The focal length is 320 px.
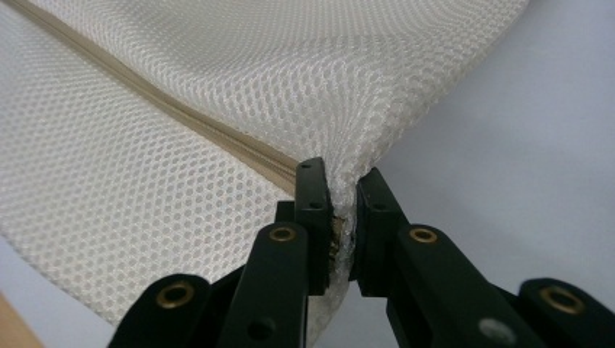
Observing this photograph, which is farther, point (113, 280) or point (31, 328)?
point (31, 328)

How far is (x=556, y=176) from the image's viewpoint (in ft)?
0.525

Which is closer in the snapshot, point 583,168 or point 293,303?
point 293,303

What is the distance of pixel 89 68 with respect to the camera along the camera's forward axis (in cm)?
19.6

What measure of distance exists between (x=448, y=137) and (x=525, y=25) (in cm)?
9.0

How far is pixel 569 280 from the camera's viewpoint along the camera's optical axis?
145 mm

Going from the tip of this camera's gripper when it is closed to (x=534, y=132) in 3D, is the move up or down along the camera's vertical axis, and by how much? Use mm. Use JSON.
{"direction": "up", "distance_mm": 29}

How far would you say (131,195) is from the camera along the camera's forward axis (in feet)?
0.512

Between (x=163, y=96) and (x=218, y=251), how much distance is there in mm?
100

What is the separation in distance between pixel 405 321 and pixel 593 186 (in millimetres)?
151

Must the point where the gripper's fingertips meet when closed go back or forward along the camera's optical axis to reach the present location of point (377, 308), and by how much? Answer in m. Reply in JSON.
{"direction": "forward", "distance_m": 0.047}

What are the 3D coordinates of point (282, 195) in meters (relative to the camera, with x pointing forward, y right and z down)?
(0.118, -0.009, 0.008)

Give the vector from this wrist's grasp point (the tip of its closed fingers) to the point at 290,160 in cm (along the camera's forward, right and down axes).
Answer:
(1.5, -1.5, -1.2)

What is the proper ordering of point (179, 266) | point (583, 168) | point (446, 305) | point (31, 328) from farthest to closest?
point (31, 328)
point (583, 168)
point (179, 266)
point (446, 305)

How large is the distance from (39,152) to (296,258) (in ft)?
0.647

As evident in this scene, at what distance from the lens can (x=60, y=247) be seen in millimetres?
154

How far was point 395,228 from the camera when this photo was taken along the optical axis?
76 millimetres

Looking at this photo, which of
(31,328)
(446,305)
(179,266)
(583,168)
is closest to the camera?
(446,305)

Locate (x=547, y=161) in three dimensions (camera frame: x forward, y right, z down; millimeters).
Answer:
(164, 126, -6)

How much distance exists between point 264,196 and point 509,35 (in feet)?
0.603

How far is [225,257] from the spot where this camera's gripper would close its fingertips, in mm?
48

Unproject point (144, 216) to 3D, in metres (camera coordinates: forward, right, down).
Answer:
(0.147, -0.076, 0.020)

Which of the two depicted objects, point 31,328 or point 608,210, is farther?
point 31,328

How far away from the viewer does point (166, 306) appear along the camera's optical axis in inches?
2.11

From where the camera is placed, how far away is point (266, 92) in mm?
136

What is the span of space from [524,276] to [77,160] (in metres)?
0.240

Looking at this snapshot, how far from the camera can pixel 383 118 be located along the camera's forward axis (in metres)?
0.095
